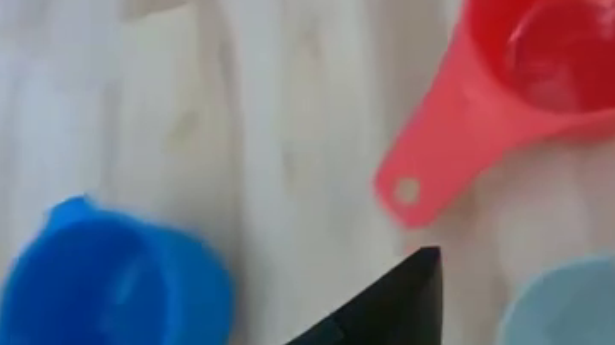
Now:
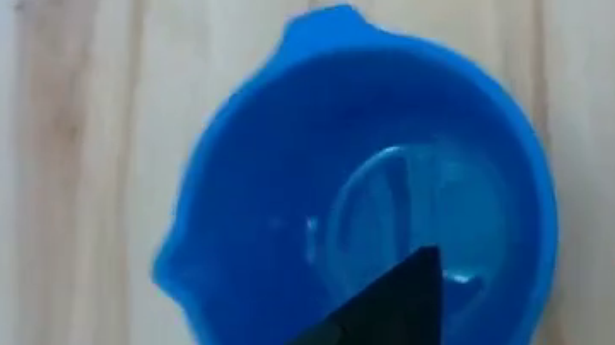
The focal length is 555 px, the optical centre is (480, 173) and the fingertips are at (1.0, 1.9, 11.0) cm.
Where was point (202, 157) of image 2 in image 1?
[11, 287]
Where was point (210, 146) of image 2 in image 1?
[17, 279]
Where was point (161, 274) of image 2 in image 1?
out of view
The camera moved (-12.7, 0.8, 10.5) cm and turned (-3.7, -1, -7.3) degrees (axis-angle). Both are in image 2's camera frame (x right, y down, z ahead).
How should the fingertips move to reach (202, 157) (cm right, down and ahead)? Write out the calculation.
Same point in image 1: (11, 287)
Lens distortion: small
Without the rotation = (11, 287) rotated by (3.7, 1, 7.3) degrees = (23, 191)
Disparity in x = 23 - 202 = -179 px
Pixels from centre = 23 - 480 = -457 px
Depth = (focal length * move right - pixels from centre * move ahead) / disparity = (555 * (-12.7) - (-457) * 10.5) / (-179) = (-7048.5 - (-4798.5)) / (-179) = -2250 / (-179) = 12.6 cm
Right of the camera = (x - centre x) * depth / focal length = (202 - 480) * 12.6 / 555 = -6.3 cm
Down from the camera = (y - centre y) * depth / focal length = (157 - 173) * 12.6 / 555 = -0.4 cm
From the fingertips = (right, down, depth) - fingertips = (-6.3, -0.4, 12.6) - (1.0, 1.9, 11.0) = (-7.3, -2.3, 1.6) cm
Would closing now pinch that exact spot? no
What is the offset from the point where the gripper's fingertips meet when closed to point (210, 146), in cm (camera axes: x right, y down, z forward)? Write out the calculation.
Same point in image 1: (17, 279)
Lens distortion: small
Without the rotation = (17, 279) rotated by (3.7, 1, 7.3) degrees = (29, 184)
Disparity in x = 29 - 210 = -181 px
Pixels from centre = 29 - 480 = -451 px
Depth = (focal length * move right - pixels from centre * move ahead) / disparity = (555 * (-12.7) - (-451) * 10.5) / (-181) = (-7048.5 - (-4735.5)) / (-181) = -2313 / (-181) = 12.8 cm
Right of the camera = (x - centre x) * depth / focal length = (210 - 480) * 12.8 / 555 = -6.2 cm
Down from the camera = (y - centre y) * depth / focal length = (146 - 173) * 12.8 / 555 = -0.6 cm
From the fingertips = (right, down, depth) - fingertips = (-6.2, -0.6, 12.8) - (1.0, 1.9, 11.0) = (-7.2, -2.5, 1.8) cm
Would closing now pinch that exact spot? no
